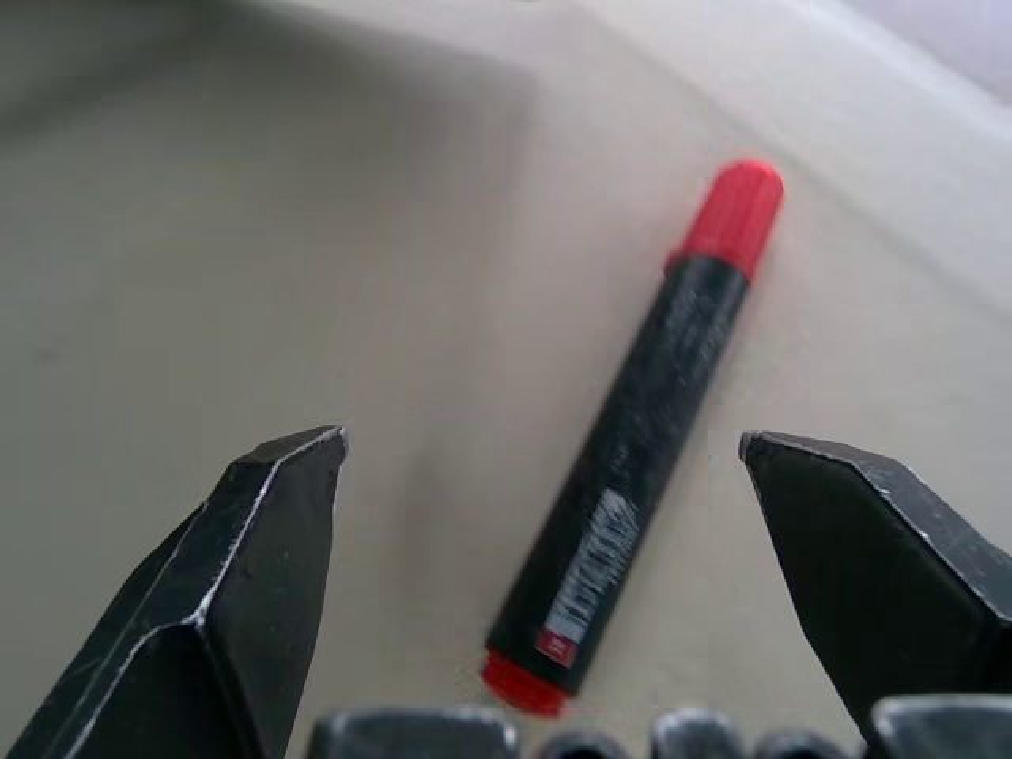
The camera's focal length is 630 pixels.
A gripper closing on the red marker at (641, 445) needs an opening of about 0.8 inches.
The camera's distance to the red marker at (641, 445) comes out to 5.1 inches.
